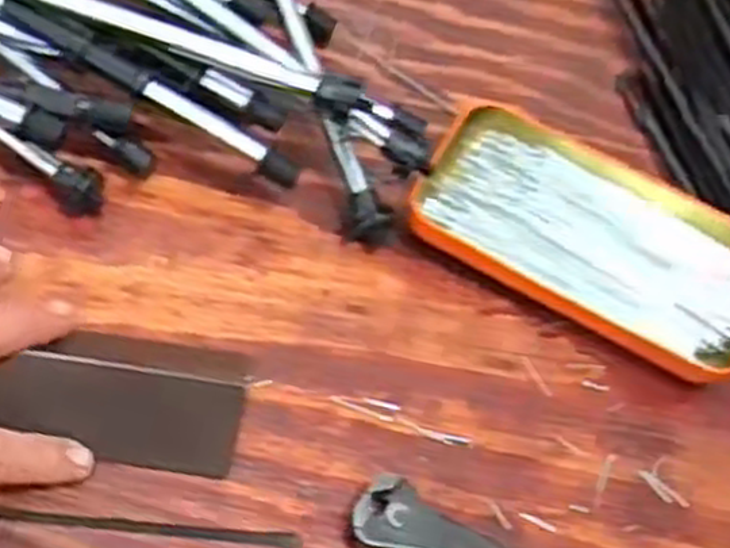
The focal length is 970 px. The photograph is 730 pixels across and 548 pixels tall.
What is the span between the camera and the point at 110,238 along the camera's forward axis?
1.323 feet

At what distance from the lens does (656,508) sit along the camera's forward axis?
1.320 feet

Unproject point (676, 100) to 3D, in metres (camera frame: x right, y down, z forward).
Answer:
(0.140, -0.079, 0.530)

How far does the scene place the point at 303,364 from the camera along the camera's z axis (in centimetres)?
39.4

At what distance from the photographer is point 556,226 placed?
0.464 m

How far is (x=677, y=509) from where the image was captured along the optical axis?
0.404m

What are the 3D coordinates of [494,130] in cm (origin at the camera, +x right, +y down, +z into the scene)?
(5.2, -6.2, 47.8)

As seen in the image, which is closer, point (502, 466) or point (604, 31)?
point (502, 466)

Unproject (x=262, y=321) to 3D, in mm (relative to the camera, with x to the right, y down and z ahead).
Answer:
(-43, 19, 400)

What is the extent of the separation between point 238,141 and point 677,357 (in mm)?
196

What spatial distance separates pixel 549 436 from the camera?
408 millimetres

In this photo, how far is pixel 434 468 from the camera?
38.6 cm

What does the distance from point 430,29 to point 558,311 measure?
0.171 m

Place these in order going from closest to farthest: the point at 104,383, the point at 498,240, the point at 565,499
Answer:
the point at 104,383, the point at 565,499, the point at 498,240

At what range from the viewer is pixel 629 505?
15.74 inches

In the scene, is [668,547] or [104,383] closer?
[104,383]

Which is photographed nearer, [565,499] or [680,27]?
[565,499]

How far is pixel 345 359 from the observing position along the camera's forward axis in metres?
0.401

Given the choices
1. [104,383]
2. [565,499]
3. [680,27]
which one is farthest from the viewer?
[680,27]

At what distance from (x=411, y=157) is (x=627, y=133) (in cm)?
13.2

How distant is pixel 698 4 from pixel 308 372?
11.41 inches

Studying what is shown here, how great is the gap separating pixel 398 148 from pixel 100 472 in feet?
0.602

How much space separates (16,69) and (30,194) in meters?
0.068
